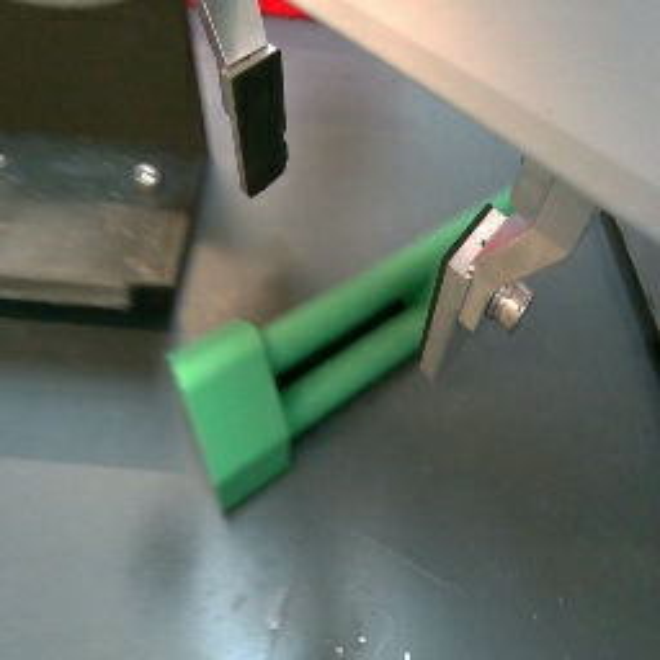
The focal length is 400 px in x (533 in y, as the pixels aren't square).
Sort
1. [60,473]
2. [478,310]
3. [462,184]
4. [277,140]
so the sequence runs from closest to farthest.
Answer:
[478,310], [60,473], [277,140], [462,184]

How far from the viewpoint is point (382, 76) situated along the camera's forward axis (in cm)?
26.0

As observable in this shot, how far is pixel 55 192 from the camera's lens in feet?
0.614

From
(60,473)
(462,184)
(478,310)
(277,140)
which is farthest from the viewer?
(462,184)

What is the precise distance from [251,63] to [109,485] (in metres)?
0.118

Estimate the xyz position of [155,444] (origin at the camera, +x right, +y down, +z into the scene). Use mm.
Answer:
(-60, 31, 143)

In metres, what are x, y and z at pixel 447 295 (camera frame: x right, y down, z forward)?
(0.037, -0.008, 0.119)

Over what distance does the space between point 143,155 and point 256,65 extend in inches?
3.70

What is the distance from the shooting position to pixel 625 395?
0.161m

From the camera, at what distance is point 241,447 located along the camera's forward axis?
120 mm

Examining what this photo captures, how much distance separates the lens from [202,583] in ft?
0.408

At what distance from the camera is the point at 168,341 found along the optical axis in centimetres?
16.3

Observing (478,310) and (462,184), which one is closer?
(478,310)

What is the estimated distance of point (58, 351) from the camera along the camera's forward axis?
0.158 m

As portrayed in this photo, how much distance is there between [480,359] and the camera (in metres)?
0.166

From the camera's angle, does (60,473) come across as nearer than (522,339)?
Yes

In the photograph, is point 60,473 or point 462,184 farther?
point 462,184

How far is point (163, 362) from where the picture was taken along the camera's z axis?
158mm

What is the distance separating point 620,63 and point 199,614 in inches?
5.38

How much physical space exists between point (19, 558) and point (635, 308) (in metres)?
0.253

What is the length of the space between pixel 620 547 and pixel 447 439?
0.201ft

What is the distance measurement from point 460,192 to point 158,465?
0.174 metres

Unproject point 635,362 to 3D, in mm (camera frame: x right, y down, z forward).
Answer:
(133, 10, 169)
